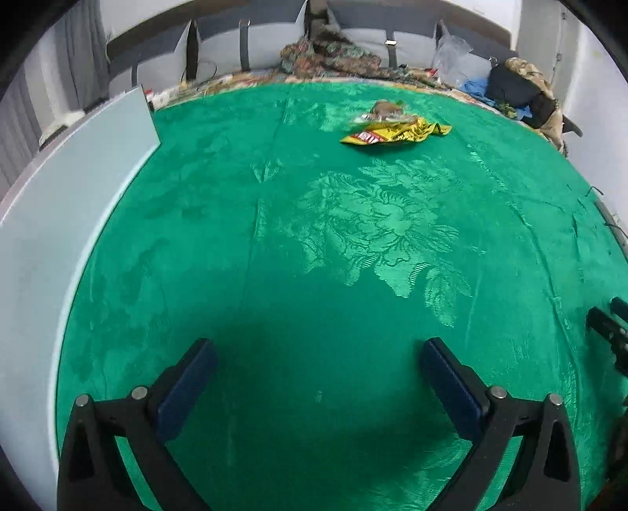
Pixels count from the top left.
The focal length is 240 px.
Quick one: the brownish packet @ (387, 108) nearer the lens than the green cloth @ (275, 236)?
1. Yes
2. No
2. No
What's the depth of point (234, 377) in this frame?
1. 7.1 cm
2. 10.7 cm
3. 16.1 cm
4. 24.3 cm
2. 10.7 cm
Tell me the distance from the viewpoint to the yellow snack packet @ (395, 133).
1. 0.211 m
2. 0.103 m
1. 0.211 m
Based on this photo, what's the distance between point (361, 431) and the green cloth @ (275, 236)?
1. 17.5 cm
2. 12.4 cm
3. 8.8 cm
2. 12.4 cm
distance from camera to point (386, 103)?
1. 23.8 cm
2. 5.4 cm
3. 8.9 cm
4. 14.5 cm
1. 23.8 cm
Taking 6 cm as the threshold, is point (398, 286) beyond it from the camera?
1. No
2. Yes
2. Yes
